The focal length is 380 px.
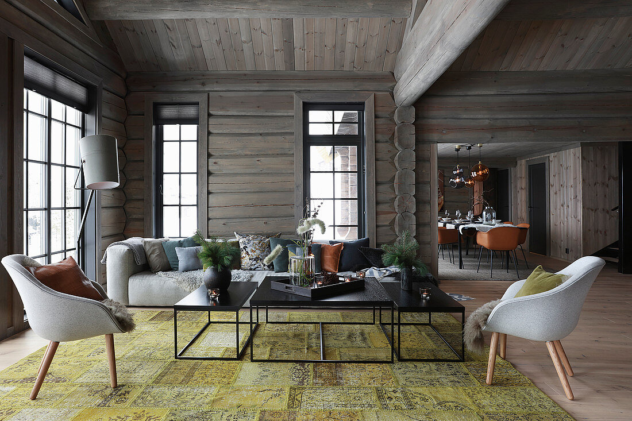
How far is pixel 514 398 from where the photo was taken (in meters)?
2.26

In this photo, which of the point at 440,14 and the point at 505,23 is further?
the point at 505,23

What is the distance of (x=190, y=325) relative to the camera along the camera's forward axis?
365 centimetres

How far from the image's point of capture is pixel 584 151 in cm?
736

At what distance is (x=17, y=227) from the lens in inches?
134

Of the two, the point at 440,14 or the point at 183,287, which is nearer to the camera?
the point at 440,14

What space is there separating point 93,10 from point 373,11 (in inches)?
126

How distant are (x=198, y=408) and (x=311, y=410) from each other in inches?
25.7

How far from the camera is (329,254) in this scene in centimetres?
468

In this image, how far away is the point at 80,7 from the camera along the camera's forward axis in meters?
4.26

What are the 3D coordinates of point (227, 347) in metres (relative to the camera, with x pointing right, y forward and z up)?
(-0.73, 3.08, -1.12)

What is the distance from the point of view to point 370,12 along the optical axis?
14.1 ft

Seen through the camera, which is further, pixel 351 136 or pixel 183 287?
pixel 351 136

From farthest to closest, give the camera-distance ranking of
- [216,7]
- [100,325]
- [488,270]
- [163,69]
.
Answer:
[488,270], [163,69], [216,7], [100,325]

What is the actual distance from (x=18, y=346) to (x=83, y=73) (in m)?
2.96

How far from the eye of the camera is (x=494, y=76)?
17.7ft

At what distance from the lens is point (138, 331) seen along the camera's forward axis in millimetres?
3504

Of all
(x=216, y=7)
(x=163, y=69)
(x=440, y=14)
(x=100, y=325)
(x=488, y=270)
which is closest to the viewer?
(x=100, y=325)

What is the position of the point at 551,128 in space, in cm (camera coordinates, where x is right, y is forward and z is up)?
(340, 543, 119)

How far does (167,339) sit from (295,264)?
1.30m

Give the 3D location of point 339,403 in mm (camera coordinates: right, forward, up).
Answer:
(137, 2213, -1136)

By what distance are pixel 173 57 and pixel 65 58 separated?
144 cm

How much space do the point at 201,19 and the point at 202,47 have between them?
381mm
